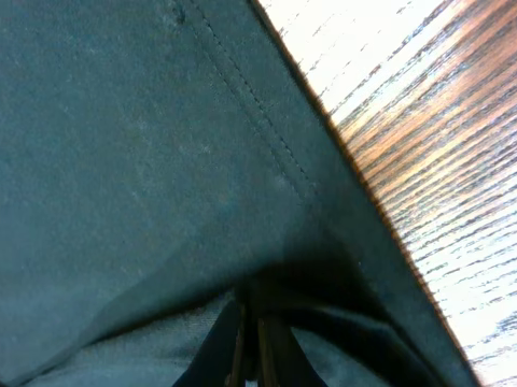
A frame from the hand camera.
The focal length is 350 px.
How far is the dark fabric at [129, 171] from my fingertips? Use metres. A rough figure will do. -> Roughly 0.08 m.
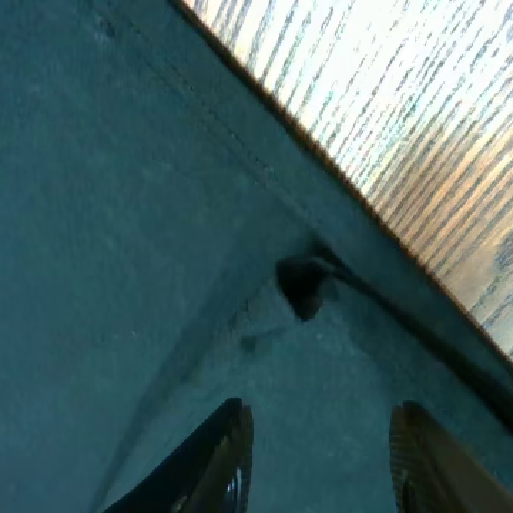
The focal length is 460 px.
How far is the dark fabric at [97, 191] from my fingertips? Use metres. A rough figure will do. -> Roughly 0.11 m.
